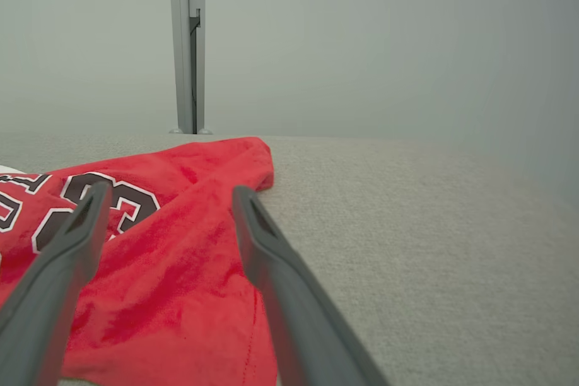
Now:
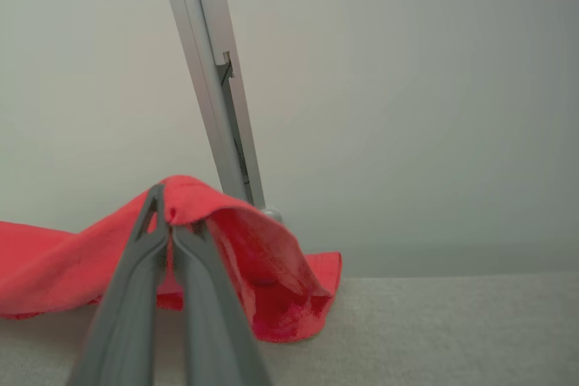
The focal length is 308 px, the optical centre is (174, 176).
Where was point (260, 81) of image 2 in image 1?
[216, 34]
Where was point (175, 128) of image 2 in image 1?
[152, 59]
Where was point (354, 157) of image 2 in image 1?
[266, 98]
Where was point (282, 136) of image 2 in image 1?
[224, 77]
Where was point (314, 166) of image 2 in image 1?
[241, 102]
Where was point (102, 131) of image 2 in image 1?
[95, 52]
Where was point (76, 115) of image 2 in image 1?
[77, 36]
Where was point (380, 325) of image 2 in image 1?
[260, 138]
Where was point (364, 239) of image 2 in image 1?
hidden
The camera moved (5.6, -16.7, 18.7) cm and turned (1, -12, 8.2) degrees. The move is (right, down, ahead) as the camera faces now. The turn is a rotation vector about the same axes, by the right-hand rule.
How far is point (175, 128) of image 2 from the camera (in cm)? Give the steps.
Same point in image 1: (152, 59)
Lens distortion: small
Without the rotation = (152, 59) rotated by (-1, 12, -8.2) degrees = (200, 65)
Shift in y = 65 - 128 = -63 px
Pixels from centre = 65 - 176 = -111 px
Depth = (focal length * move down - pixels from centre * move ahead) / shift = (308 * (-16.7) - (-111) * 18.7) / (-63) = (-5143.6 - (-2075.7)) / (-63) = -3067.9 / (-63) = 48.7 cm
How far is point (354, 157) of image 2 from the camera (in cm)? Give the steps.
Same point in image 1: (266, 98)
Lens distortion: small
Without the rotation = (266, 98) rotated by (-1, 12, -8.2) degrees = (328, 79)
Shift in y = 79 - 157 = -78 px
Pixels from centre = 79 - 176 = -97 px
Depth = (focal length * move down - pixels from centre * move ahead) / shift = (308 * (-16.7) - (-97) * 18.7) / (-78) = (-5143.6 - (-1813.9)) / (-78) = -3329.7 / (-78) = 42.7 cm
